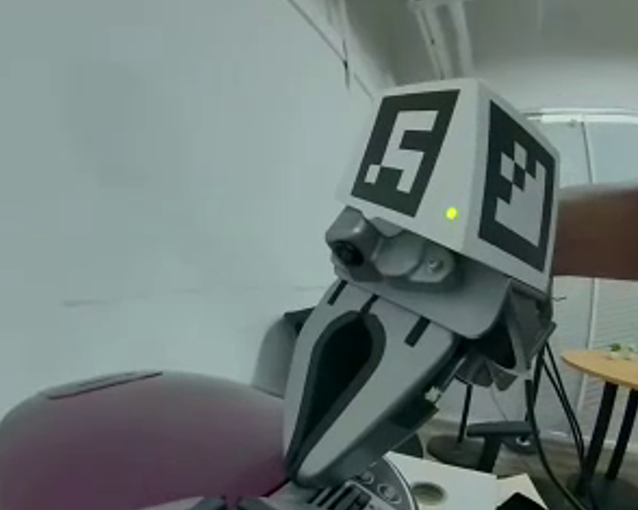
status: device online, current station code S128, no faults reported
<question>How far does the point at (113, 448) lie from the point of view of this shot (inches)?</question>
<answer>5 inches</answer>
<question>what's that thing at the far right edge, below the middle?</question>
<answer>it's a round wooden-topped table with dark legs.</answer>
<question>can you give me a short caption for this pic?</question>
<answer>a grey gripper device topped with black and white square markers, held up in a room with pale walls.</answer>
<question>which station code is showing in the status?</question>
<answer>the station code is S128.</answer>
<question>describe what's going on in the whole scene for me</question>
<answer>a grey gripper with a white marker-covered box on top fills the middle, its tip reaching down near some buttons or controls. a rounded, pinkish-purple object sits at the lower left in front of a plain pale wall. in the background on the right there's a wooden table, some dark cables and what looks like part of an arm.</answer>
